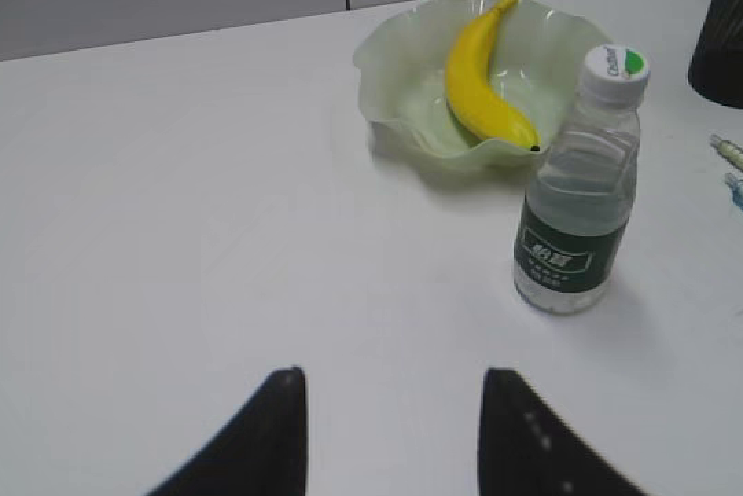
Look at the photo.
Prompt: If this were one lens of a stereo pair, which would show the smaller disparity between left and right images: the banana or the bottle at pixel x=577, y=206?
Response: the banana

Prompt: Were both items moved onto the same ray from the camera without changing their distances, which would be the occluded one, the bottle at pixel x=577, y=206 or the banana?
Response: the banana

